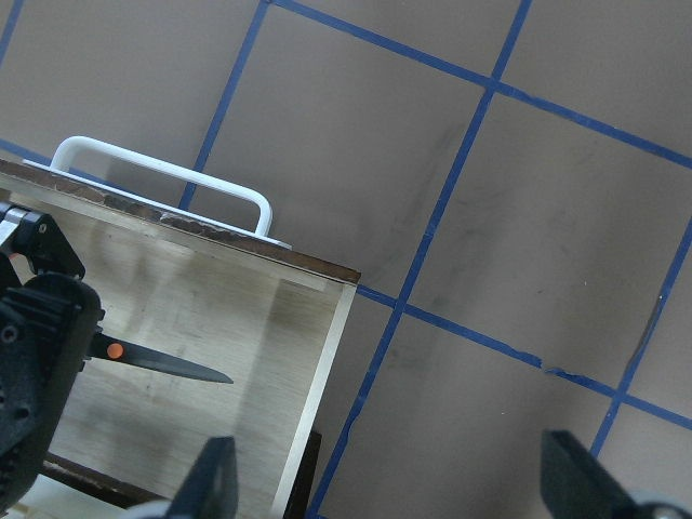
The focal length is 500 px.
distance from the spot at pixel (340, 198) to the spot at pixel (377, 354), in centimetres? ~16.3 cm
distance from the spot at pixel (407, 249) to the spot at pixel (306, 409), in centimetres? ~21.1 cm
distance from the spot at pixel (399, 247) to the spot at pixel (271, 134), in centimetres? ~17.3 cm
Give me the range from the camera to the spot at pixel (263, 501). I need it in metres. ~0.392 m
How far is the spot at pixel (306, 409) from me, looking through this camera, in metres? ~0.351 m
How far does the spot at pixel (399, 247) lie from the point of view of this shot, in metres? ~0.506 m
